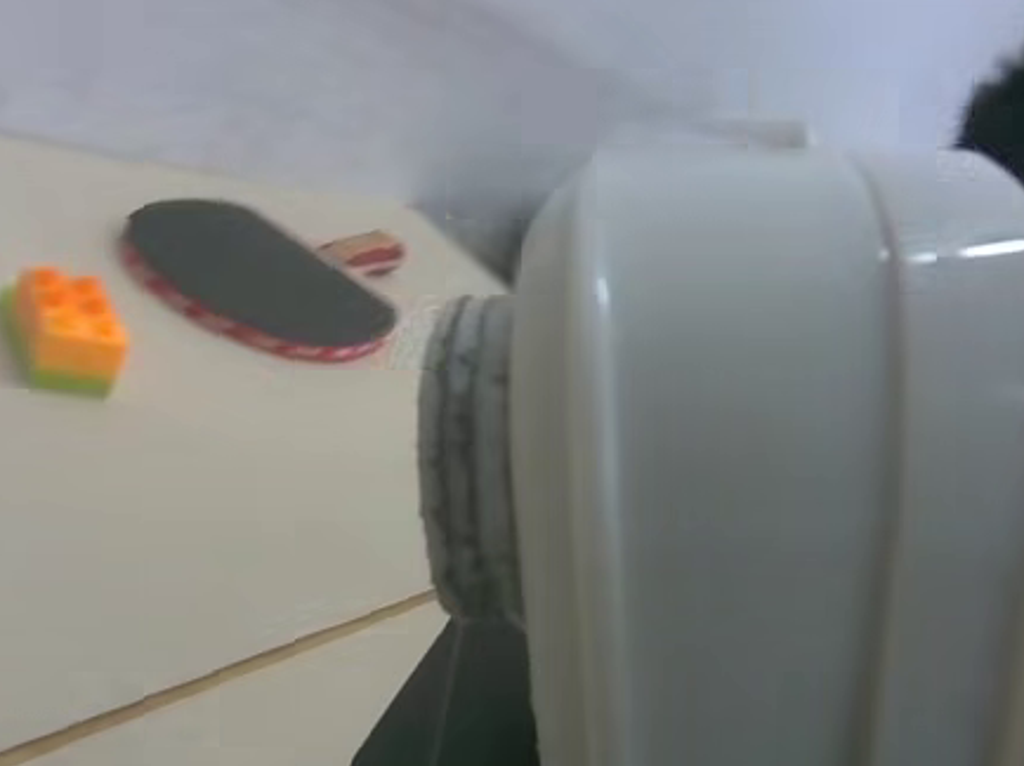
In reality, the orange brick is 3.6cm wide.
The orange brick lies at roughly 32.9cm from the camera.
